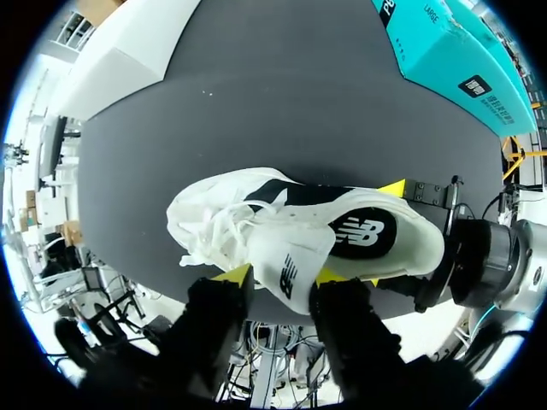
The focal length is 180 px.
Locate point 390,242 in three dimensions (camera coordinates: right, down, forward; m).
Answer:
(0.125, 0.046, 0.168)

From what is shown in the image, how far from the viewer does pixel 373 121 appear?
0.650ft

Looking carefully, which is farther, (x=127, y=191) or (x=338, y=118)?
(x=127, y=191)

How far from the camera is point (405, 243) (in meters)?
0.15

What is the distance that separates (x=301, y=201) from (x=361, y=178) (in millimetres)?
109

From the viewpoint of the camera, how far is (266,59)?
0.666 ft

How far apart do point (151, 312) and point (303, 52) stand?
85.31 inches

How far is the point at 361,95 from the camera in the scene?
0.20 m

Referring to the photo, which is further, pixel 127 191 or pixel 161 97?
pixel 127 191

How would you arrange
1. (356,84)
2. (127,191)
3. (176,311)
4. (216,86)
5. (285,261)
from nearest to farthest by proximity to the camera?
(285,261) < (356,84) < (216,86) < (127,191) < (176,311)

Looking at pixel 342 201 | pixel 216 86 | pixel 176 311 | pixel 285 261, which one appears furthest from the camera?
pixel 176 311

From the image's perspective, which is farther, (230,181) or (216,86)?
(216,86)

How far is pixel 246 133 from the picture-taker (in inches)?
8.57

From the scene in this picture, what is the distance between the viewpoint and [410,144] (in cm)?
19.5

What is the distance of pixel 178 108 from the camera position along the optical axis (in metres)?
0.22

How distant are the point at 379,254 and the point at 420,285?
0.07m

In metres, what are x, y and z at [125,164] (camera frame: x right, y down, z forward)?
(-0.288, -0.069, 0.244)

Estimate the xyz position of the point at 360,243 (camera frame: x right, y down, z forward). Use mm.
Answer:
(88, 45, 174)

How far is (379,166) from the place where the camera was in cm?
20.4

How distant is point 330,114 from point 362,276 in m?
0.19

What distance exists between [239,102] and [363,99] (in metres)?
0.17

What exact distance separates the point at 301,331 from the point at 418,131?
102.2 cm

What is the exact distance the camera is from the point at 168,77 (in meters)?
0.22
